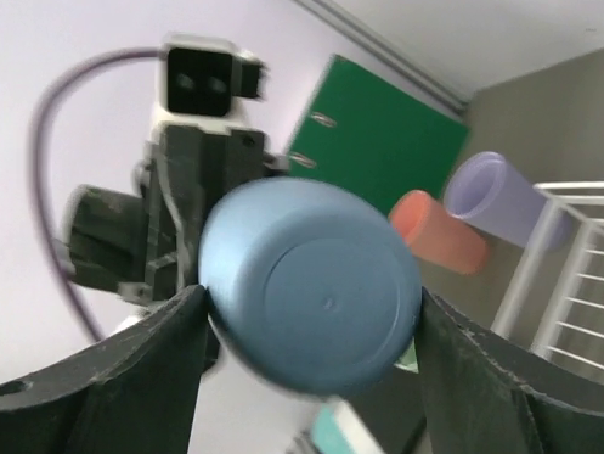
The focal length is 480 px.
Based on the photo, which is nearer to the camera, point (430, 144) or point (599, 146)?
point (599, 146)

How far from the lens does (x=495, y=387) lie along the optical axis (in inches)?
3.09

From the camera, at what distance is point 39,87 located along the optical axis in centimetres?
76.9

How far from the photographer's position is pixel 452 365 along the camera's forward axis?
10.4 cm

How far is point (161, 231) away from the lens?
24.5 cm

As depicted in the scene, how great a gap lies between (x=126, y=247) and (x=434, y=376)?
0.252 meters

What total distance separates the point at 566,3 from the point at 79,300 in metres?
0.847

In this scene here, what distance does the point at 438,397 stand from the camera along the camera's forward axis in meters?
0.115

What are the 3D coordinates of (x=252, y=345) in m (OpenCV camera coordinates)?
(-0.013, 0.030, 0.123)

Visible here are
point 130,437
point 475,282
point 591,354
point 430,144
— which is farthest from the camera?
point 430,144

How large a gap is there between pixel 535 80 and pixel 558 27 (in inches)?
4.32

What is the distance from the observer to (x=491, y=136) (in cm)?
79.4

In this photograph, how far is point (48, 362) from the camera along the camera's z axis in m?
0.795

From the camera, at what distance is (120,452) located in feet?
0.263

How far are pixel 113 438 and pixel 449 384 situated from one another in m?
0.070

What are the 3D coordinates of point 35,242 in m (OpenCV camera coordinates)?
(-0.427, 0.026, 0.780)

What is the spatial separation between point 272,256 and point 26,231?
784mm

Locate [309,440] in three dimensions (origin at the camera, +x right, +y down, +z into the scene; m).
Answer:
(0.014, 0.394, 0.876)

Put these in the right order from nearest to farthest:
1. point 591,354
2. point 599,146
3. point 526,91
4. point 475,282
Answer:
point 591,354
point 599,146
point 475,282
point 526,91

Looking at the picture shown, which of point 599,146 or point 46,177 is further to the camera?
point 46,177

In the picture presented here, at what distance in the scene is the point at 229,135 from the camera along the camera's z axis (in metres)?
0.261

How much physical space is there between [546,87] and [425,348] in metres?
0.730

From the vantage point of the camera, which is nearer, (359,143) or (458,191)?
(458,191)
